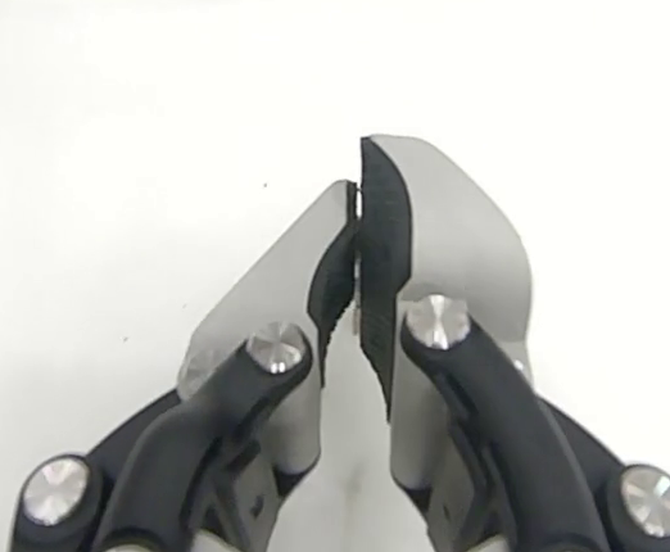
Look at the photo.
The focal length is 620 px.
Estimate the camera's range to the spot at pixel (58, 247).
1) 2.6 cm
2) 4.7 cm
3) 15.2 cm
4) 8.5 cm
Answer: 3) 15.2 cm
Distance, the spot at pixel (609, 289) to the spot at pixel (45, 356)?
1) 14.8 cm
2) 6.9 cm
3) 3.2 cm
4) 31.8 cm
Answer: 1) 14.8 cm
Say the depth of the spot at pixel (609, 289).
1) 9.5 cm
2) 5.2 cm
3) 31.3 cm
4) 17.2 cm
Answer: 4) 17.2 cm
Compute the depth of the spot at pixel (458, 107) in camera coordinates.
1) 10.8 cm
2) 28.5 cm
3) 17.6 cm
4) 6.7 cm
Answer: 3) 17.6 cm
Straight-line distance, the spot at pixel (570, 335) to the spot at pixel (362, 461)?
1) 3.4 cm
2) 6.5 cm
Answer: 2) 6.5 cm
